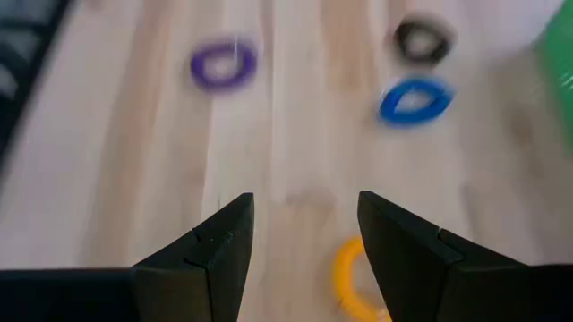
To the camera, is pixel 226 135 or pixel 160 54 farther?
pixel 160 54

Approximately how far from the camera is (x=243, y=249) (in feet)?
0.287

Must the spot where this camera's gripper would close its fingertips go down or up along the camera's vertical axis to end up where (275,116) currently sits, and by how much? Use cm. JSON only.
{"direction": "up", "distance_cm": 5.2}

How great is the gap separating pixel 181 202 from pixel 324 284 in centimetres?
10.8

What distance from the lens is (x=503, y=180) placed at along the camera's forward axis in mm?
208

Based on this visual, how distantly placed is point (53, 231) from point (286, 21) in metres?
0.247

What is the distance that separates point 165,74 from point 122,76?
0.036 m

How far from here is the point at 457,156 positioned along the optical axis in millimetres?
215

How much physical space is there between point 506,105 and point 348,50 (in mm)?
136

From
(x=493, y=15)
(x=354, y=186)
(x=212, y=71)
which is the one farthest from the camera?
(x=493, y=15)

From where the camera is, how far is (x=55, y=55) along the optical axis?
9.79 inches

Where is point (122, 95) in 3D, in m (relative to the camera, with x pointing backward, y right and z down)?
(-0.233, -0.131, -0.052)

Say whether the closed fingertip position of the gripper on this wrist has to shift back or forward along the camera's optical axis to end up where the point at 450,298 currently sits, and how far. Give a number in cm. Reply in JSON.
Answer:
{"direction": "back", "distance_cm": 5.1}

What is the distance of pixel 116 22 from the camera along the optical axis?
26.6 cm

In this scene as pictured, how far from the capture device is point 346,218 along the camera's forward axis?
19.5 centimetres

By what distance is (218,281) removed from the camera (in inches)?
2.60

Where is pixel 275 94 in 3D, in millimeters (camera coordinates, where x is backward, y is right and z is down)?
(-236, -8, -53)

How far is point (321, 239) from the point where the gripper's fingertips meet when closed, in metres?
0.088

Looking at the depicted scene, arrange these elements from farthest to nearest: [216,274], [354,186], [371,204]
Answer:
[354,186]
[371,204]
[216,274]

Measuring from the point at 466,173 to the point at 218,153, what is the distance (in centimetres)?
18.1

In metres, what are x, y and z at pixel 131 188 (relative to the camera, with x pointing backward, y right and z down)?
(-0.202, -0.107, 0.020)

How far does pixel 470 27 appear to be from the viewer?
270mm

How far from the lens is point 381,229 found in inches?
3.42

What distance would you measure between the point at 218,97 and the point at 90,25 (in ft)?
0.484

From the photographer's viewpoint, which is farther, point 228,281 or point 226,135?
point 226,135

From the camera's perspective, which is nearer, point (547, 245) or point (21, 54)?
point (547, 245)

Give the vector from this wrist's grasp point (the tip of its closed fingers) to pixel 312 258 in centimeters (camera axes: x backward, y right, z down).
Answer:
(-7.6, 0.7, 4.4)
